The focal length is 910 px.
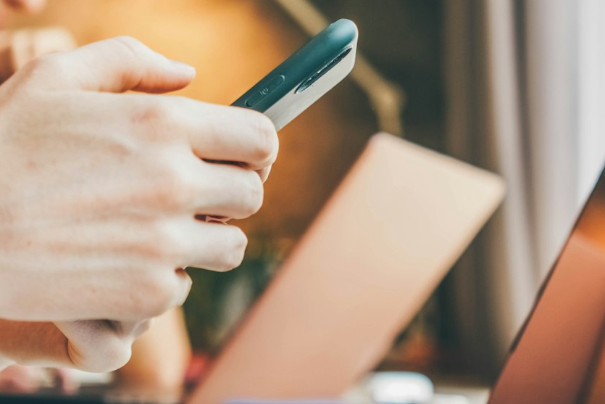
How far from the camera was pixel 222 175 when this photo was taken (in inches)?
15.6

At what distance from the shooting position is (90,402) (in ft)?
2.84

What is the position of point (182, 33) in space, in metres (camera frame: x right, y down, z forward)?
(-0.26, -0.37, 1.99)

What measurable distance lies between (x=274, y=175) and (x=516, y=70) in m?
0.63

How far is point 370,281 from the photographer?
3.09 feet

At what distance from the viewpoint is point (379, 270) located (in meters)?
0.94

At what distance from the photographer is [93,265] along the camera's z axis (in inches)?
14.8

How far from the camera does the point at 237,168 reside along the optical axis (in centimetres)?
41

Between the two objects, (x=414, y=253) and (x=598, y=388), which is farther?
(x=414, y=253)

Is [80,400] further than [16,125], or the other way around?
[80,400]

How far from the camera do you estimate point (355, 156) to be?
1.95 meters

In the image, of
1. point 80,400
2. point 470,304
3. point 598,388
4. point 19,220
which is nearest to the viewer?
point 19,220

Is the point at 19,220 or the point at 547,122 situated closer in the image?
the point at 19,220

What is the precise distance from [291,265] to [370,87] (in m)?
0.96

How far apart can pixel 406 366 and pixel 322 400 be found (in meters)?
0.77

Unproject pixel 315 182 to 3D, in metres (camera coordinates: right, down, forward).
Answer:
(0.03, -0.04, 1.96)

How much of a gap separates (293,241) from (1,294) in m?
1.55

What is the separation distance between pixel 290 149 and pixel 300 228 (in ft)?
0.56

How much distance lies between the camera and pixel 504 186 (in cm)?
138

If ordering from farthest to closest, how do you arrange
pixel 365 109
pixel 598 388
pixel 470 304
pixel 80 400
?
pixel 365 109 → pixel 470 304 → pixel 80 400 → pixel 598 388

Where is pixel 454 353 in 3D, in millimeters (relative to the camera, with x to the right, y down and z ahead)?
(294, 290, 1768)

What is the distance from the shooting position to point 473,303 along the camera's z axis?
164 cm

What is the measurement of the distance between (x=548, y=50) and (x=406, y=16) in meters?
0.72
